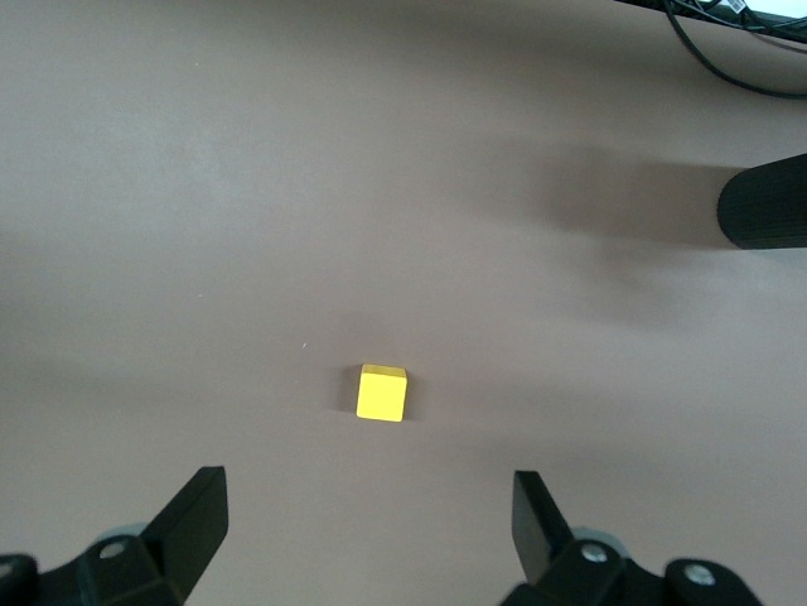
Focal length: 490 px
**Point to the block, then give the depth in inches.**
[381, 393], 20.7 inches

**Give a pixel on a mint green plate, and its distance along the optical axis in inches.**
No mint green plate in view, so I can't say.

